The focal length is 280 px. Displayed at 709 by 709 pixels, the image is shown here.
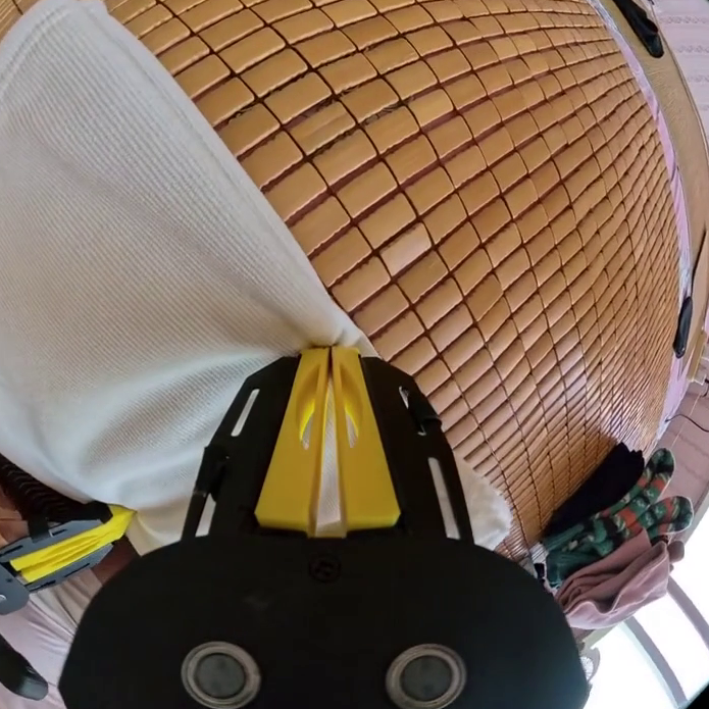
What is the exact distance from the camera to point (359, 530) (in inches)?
2.34

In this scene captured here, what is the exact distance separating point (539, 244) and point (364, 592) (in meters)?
0.268

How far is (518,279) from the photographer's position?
0.213m

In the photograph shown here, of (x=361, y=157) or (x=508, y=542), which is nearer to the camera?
(x=361, y=157)

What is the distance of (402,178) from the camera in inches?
6.22

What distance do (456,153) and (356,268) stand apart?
113mm

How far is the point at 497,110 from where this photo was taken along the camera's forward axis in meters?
0.156

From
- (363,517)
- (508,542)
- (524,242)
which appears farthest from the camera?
(508,542)

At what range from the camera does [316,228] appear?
154 millimetres

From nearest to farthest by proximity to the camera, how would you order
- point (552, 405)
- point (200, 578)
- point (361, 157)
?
point (200, 578)
point (361, 157)
point (552, 405)

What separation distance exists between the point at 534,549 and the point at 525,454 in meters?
0.416

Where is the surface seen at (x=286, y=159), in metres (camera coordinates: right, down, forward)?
(-0.037, -0.110, 0.134)

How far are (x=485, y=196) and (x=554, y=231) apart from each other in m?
0.090

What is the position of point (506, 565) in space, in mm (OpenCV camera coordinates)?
(33, 44, 46)

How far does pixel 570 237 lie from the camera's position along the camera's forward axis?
0.216 meters

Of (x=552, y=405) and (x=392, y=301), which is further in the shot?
(x=552, y=405)

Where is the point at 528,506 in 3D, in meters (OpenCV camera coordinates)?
(0.274, 0.234, 0.360)

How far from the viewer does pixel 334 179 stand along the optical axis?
0.146m

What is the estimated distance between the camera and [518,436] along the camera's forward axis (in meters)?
0.278

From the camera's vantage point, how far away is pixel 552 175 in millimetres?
189

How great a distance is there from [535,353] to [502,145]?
0.615 feet

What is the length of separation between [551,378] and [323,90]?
329mm

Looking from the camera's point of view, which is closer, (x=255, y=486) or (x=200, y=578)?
(x=200, y=578)
